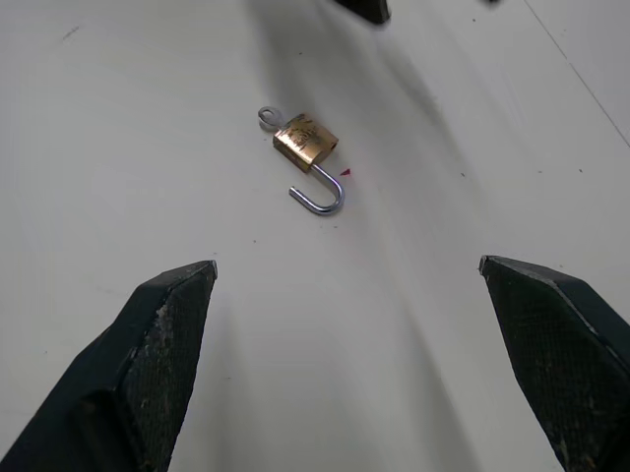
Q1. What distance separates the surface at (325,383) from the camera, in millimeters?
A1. Looks like 148 mm.

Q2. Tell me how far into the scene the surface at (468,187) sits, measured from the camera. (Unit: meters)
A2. 0.213 m.

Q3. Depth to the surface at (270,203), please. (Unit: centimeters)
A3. About 17.7 cm from the camera.

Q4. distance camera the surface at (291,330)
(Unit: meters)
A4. That's 0.152 m.

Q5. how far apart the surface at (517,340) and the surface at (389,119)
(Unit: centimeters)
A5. Looks like 16.2 cm.

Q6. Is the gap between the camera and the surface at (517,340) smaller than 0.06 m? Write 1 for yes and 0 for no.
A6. 0

